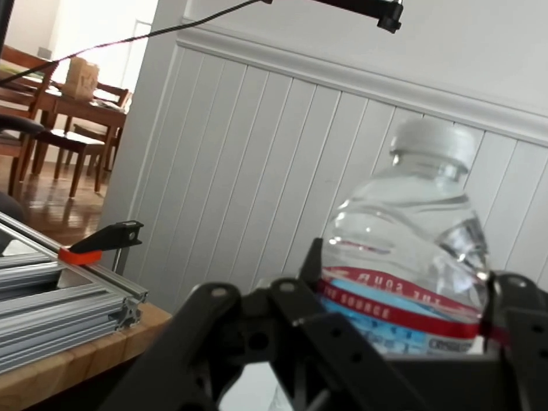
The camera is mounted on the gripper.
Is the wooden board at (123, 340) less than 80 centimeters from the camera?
yes
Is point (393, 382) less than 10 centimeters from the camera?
yes
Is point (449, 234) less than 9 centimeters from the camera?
no
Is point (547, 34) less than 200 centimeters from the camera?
yes
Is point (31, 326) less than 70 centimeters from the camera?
yes
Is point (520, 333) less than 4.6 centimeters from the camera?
no
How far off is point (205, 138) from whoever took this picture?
149.6 centimeters
